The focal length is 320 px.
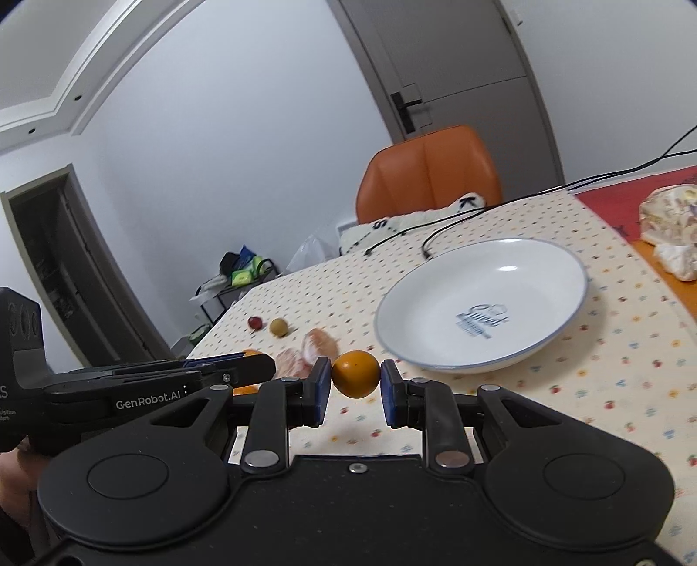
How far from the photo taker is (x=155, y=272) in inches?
93.83

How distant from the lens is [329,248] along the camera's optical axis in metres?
1.85

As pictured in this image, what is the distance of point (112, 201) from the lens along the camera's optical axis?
2.12 metres

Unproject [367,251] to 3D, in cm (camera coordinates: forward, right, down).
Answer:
(60.8, 1.7, -6.8)

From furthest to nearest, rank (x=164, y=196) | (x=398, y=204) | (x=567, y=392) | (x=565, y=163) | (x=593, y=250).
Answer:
(x=164, y=196) > (x=565, y=163) > (x=398, y=204) > (x=593, y=250) > (x=567, y=392)

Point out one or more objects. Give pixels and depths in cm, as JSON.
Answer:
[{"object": "plate", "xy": [436, 300], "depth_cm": 35.0}]

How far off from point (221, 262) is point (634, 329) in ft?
7.14

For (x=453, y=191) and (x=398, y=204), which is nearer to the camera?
(x=453, y=191)

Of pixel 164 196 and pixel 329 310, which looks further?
pixel 164 196

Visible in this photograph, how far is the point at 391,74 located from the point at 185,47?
54.76 inches

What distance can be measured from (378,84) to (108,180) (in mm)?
2291

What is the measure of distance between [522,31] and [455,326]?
168.7 cm

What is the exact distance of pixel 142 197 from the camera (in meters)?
2.06

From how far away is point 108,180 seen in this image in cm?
203.4

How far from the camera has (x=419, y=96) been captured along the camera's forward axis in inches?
57.62

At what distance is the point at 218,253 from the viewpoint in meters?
2.17

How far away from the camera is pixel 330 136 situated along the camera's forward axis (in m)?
1.67

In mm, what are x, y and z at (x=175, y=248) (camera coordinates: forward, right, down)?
(2216, -1405, -304)
